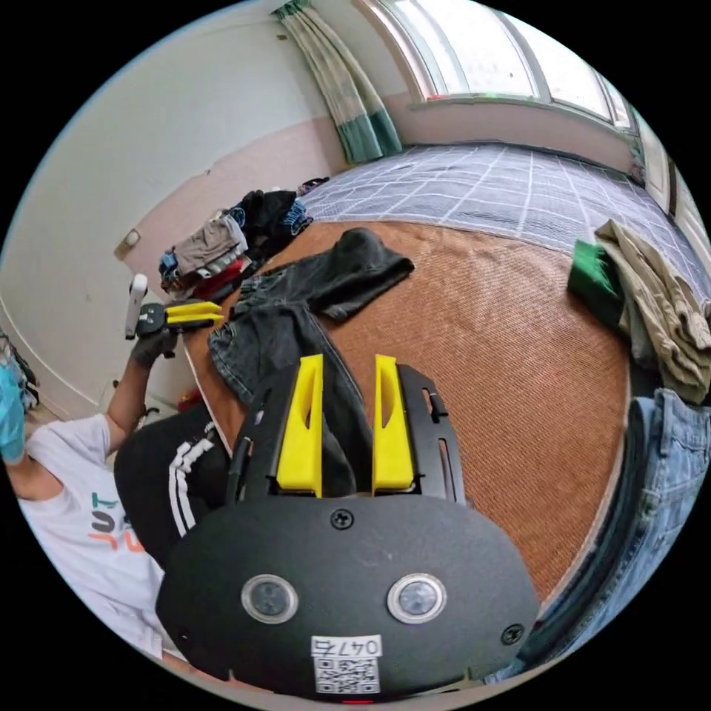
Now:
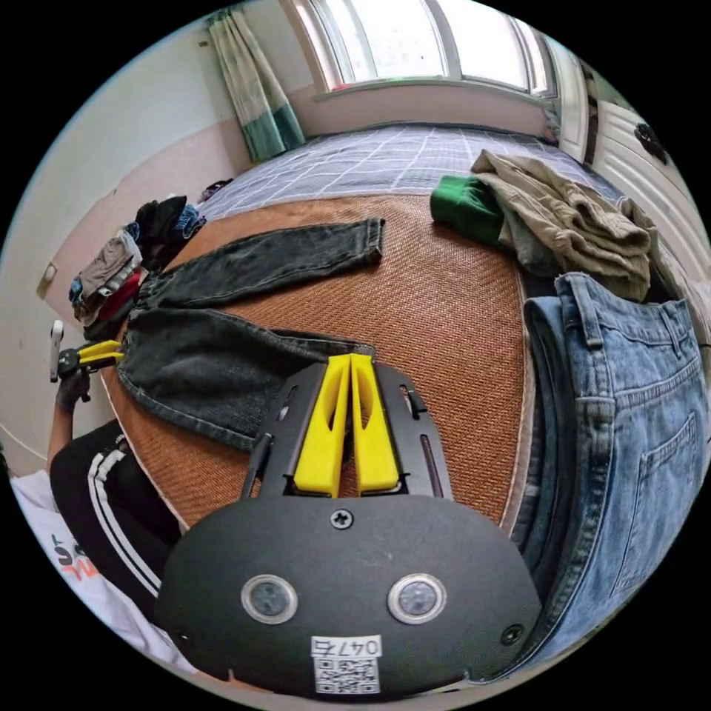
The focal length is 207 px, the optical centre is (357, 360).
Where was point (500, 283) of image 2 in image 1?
[615, 370]
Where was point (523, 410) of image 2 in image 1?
[607, 487]
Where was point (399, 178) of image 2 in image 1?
[523, 219]
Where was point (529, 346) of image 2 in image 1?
[624, 435]
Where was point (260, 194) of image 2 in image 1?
[372, 203]
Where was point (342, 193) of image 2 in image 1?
[470, 226]
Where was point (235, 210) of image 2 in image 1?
[349, 217]
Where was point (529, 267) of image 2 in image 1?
[637, 361]
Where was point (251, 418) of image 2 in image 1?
hidden
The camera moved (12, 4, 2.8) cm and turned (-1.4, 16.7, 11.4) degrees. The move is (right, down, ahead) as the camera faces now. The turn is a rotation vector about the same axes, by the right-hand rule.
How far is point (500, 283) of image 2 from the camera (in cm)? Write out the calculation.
Same point in image 1: (615, 370)
Lens distortion: too large to triangulate
Depth: about 21.8 cm
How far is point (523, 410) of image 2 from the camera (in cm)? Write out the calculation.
Same point in image 1: (607, 487)
Lens distortion: too large to triangulate
Depth: about 15.4 cm
